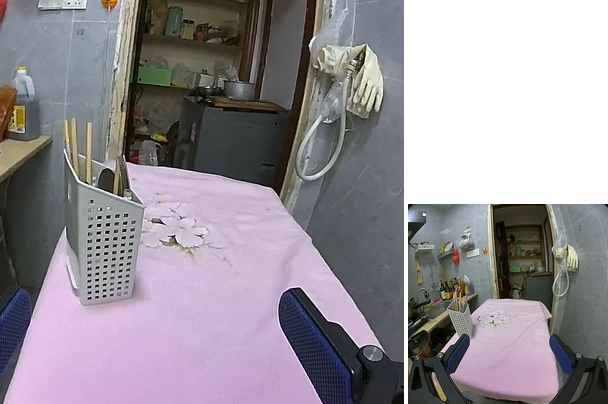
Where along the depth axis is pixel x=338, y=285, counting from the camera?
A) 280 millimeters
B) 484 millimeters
B)
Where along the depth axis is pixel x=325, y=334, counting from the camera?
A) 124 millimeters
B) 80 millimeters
B)
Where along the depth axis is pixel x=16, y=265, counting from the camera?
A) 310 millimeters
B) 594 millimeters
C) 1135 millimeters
C)
